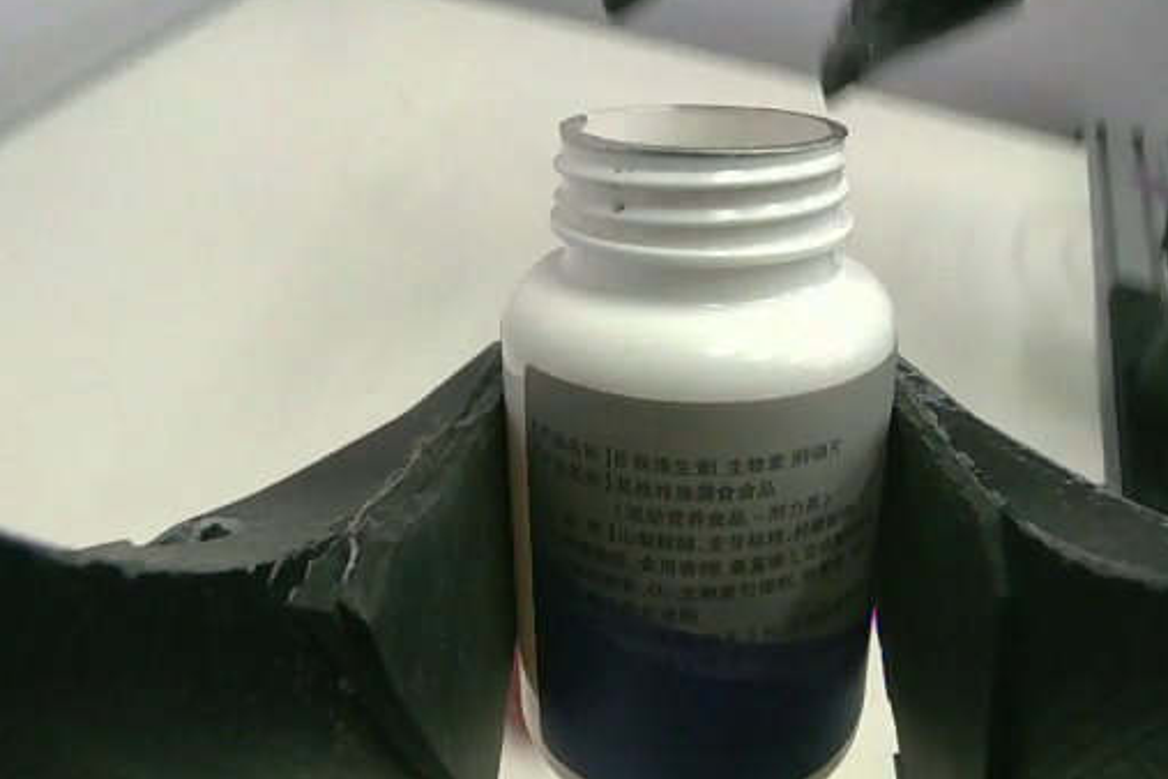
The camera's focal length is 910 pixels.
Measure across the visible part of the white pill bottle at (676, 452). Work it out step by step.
Real size ≈ 4.5 cm
Endpoints: (510, 452), (883, 452)
Size in pixels = 883 - 510 = 373 px
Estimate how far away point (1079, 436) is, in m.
0.486
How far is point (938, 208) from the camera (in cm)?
62.7
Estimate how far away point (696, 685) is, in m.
0.102
